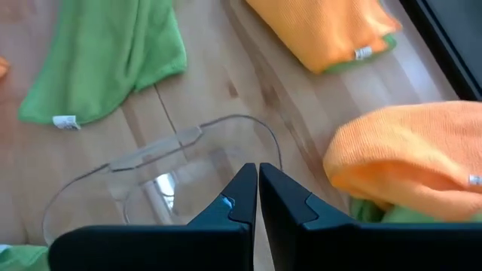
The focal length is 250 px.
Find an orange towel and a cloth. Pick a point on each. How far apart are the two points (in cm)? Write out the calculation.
Orange towel: at (402, 160), depth ≈ 21.8 cm
Cloth: at (117, 47), depth ≈ 27.3 cm
Gap in the image plane ≈ 30.7 cm
Depth gap = 27.3 - 21.8 = 5.5 cm
Straight-line distance = sqrt(gap in the image plane^2 + depth gap^2) = sqrt(30.7^2 + 5.5^2) = 31.2 cm
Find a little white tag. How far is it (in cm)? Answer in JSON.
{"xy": [64, 121], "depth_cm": 25.5}
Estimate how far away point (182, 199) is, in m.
0.270
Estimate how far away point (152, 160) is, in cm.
27.4
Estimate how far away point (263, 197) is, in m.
0.094
